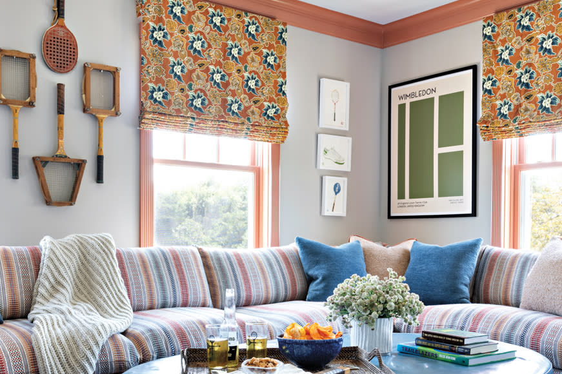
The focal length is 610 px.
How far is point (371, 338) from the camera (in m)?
2.289
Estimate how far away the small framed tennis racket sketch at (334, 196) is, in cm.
497.7
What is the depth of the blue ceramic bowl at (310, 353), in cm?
190.2
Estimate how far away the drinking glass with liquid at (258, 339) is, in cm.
197.5
